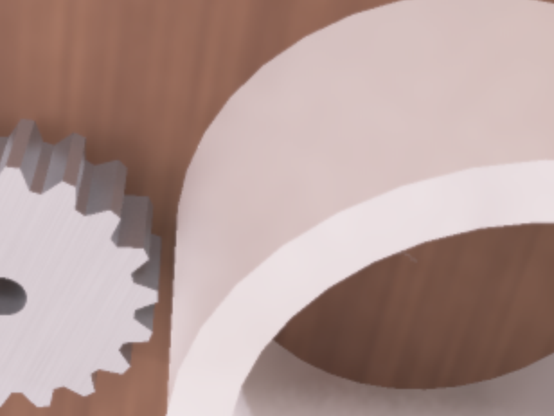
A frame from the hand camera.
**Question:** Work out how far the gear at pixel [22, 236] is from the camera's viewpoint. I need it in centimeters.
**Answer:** 15.9

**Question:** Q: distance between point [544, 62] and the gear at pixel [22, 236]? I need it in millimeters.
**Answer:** 84

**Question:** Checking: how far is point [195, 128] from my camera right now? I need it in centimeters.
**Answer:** 16.6

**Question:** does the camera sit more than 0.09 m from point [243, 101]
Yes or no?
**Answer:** yes

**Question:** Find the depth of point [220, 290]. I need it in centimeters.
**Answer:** 12.8

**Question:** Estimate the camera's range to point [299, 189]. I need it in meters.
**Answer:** 0.127

